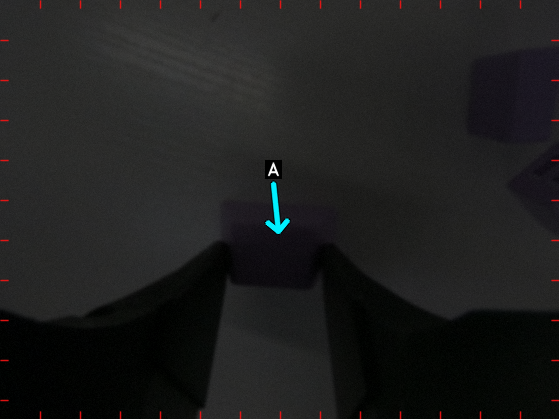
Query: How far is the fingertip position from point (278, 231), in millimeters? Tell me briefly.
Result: Distance from the claw tips to point (278, 231) is estimated at 15 millimeters.
